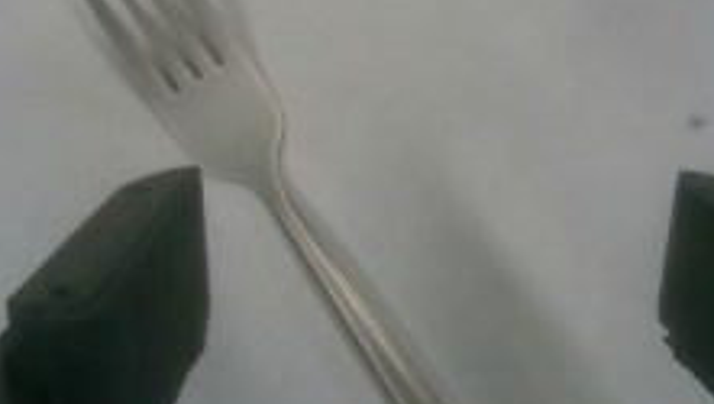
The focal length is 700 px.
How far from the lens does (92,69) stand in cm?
16.4

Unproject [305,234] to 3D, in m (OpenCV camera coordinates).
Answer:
(-0.011, 0.007, 0.157)

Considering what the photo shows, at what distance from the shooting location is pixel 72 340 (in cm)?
6.7

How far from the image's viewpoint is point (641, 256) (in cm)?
15.3

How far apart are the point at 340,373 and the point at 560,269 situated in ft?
0.173

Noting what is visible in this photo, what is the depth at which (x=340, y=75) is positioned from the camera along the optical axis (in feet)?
0.530

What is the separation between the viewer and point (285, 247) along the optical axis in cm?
15.7

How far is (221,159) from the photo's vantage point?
0.159m

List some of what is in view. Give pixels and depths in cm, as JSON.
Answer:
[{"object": "fork", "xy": [240, 117], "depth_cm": 16.1}]

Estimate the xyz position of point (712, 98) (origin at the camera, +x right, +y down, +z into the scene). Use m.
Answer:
(0.081, -0.023, 0.156)

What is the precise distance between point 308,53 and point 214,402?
3.17 inches

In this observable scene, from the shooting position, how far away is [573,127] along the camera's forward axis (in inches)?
6.19

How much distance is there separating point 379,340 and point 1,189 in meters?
0.093

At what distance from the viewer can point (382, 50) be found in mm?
162

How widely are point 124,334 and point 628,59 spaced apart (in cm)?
12.9
